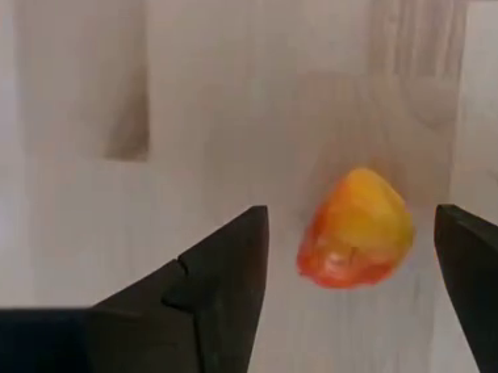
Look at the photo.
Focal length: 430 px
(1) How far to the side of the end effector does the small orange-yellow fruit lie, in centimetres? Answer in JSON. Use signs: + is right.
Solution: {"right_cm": 0.1}
